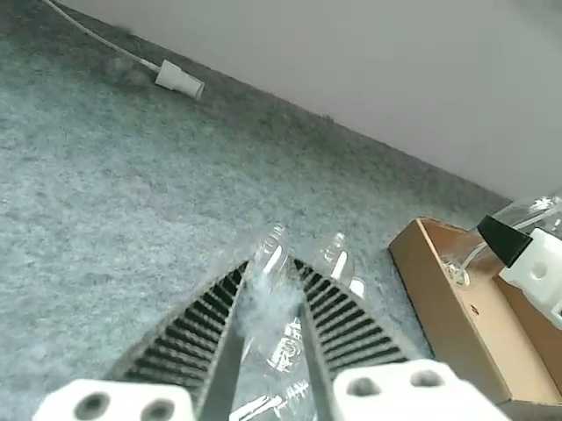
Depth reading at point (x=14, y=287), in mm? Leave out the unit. 188
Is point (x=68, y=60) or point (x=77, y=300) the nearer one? point (x=77, y=300)
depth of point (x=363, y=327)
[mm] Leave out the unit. 97
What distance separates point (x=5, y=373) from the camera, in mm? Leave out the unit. 164
